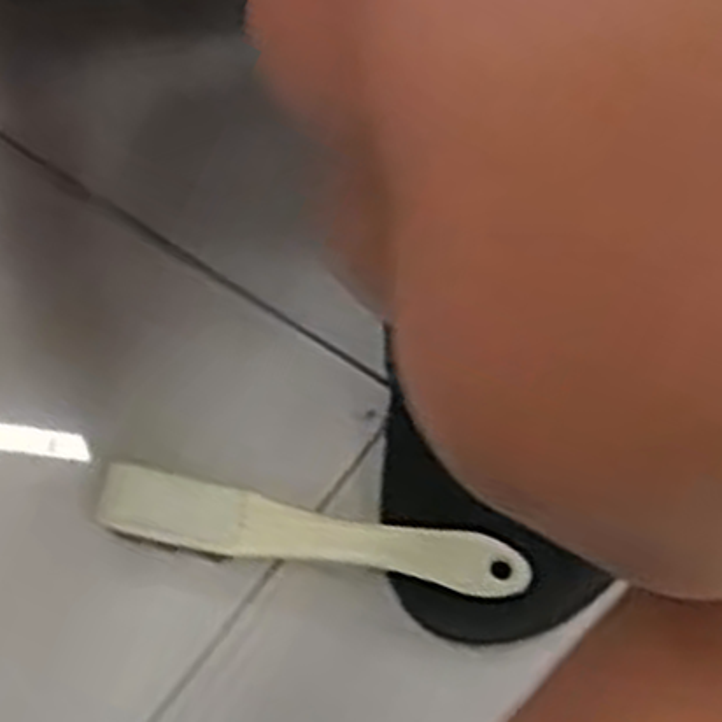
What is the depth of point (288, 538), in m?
0.52
